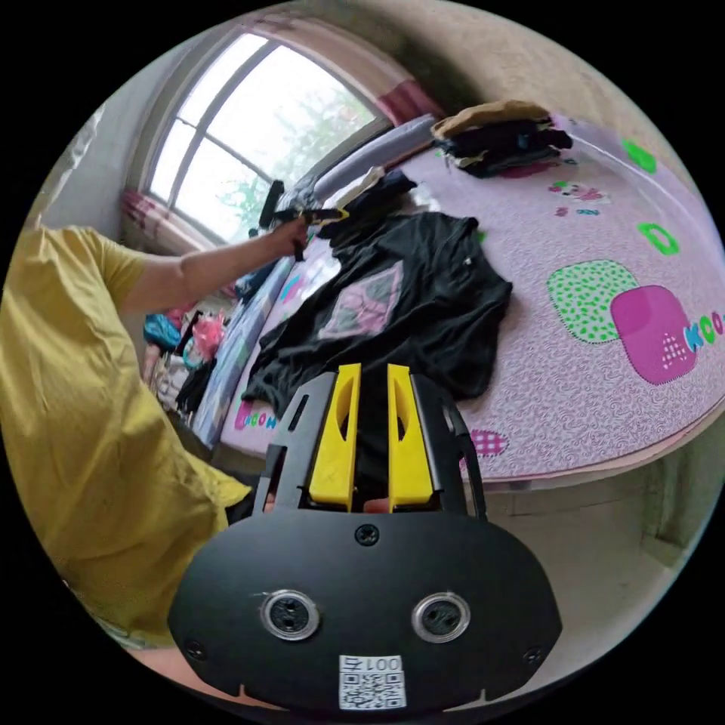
In terms of depth, which comes first from the camera: pixel x=215, y=320 or pixel x=364, y=206? Use a full sentence. Depth-wise, of pixel x=215, y=320 and pixel x=364, y=206, the nearer is pixel x=364, y=206.
From this vantage point, how far off is pixel x=478, y=393? Use a full sentence. The distance from the camera to pixel x=478, y=393 is 222 mm.
depth from camera for pixel x=475, y=227
Use a full sentence. The range from the camera to pixel x=475, y=227 is 332 mm.
What's the camera depth reading for pixel x=240, y=371? Use a full sentence. Relative to the camera, pixel x=240, y=371 sits at a depth of 850 mm.
